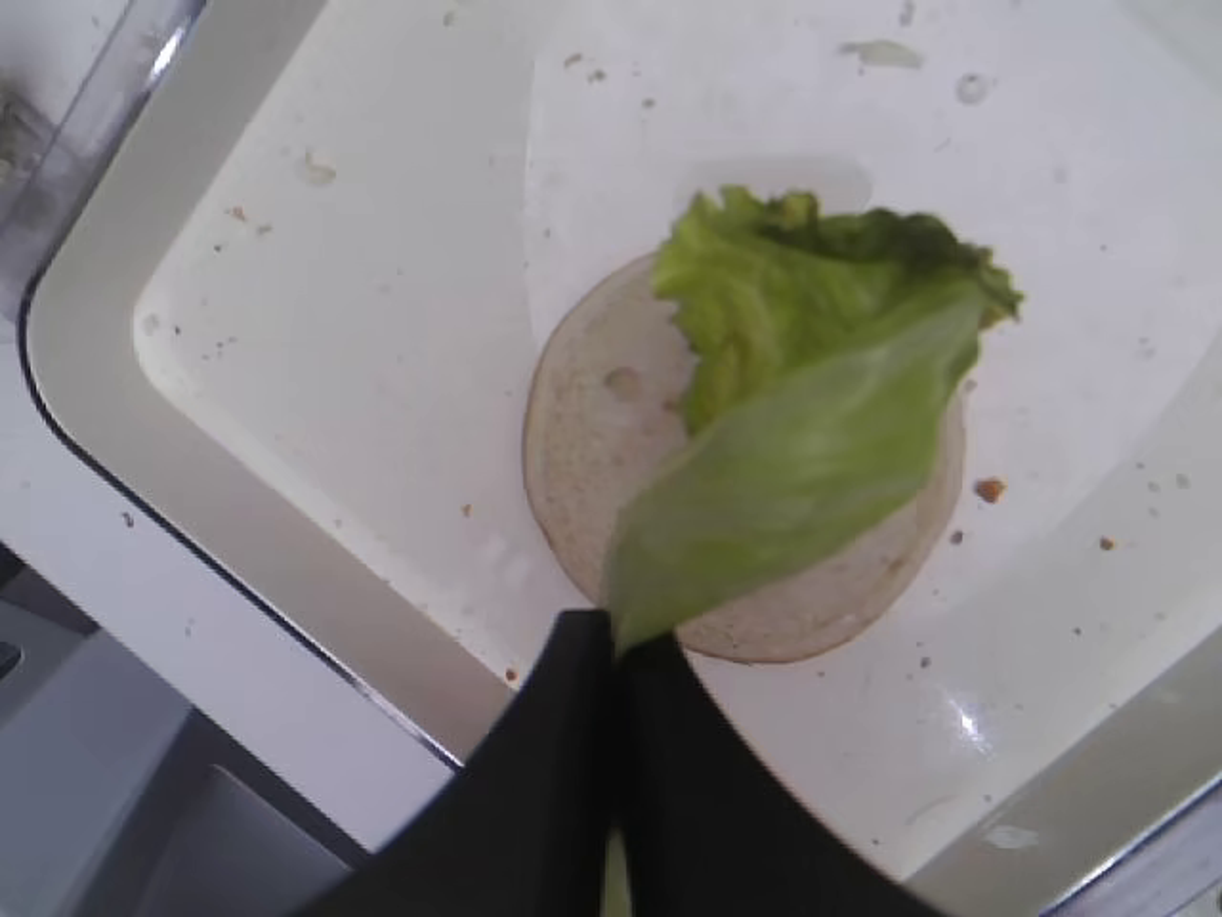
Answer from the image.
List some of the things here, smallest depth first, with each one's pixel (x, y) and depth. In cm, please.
- clear plastic container: [62, 128], 21.8 cm
- white tray: [304, 312], 22.1 cm

